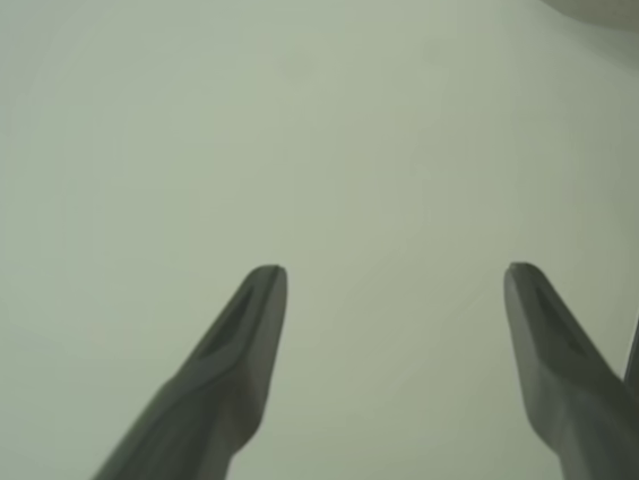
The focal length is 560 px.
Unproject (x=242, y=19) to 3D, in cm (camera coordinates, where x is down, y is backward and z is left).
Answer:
(-19.9, -52.5, 6.7)

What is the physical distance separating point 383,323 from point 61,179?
36.2 centimetres

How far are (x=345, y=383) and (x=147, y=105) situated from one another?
37.2cm

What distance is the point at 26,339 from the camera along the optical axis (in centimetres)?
65.3

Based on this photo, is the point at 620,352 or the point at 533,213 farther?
the point at 620,352

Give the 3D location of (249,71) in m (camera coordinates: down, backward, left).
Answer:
(-0.157, -0.542, 0.062)

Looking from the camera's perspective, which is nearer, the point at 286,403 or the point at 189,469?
the point at 189,469

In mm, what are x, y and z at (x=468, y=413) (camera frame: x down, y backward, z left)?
(226, -686, -193)

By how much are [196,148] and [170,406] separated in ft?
1.681

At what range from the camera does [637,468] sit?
0.191ft

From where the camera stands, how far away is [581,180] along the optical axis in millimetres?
573

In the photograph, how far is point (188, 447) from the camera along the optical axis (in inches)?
2.95

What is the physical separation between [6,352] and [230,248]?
0.279 m

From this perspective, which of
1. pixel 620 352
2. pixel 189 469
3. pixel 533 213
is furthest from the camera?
pixel 620 352

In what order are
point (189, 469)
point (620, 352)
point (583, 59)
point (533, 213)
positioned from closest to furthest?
point (189, 469)
point (583, 59)
point (533, 213)
point (620, 352)

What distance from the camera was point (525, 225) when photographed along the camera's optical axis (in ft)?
1.942

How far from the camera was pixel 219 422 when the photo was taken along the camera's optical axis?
0.268 feet

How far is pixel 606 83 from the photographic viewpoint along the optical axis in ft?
1.755

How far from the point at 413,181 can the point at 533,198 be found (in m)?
0.137

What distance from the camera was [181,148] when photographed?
22.50 inches

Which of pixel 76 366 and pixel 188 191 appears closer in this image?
pixel 188 191

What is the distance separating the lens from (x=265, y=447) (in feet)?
2.314

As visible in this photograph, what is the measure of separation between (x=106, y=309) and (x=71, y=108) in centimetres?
21.3
